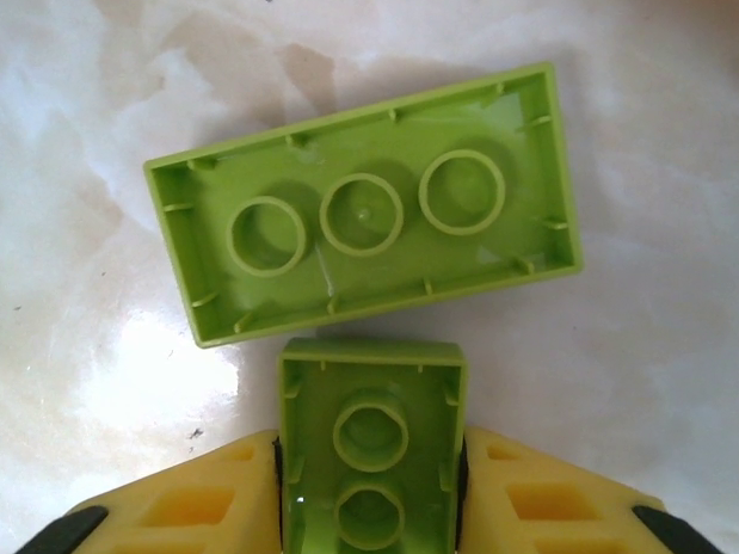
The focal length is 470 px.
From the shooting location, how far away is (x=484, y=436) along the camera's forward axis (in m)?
0.09

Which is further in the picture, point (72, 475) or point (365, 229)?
point (72, 475)

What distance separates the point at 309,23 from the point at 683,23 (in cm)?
6.3

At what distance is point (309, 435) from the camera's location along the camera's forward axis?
86mm

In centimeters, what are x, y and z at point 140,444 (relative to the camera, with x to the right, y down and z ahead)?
(-4.9, 3.6, 9.9)

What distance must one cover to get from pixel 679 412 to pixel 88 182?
12.2 centimetres

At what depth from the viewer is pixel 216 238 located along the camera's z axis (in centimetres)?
7.9

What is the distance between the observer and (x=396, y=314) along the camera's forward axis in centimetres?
9.0

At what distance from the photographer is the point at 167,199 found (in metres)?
0.07

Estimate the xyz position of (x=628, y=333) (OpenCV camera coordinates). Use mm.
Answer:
(49, 11, 88)

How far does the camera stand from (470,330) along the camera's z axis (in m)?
0.09

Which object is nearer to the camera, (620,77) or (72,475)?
(620,77)

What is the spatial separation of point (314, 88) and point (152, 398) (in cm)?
7.0

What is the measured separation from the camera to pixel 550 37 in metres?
0.08

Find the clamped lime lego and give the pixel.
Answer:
(370, 447)

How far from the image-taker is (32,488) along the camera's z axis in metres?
0.10

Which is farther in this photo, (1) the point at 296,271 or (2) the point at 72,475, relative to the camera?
(2) the point at 72,475
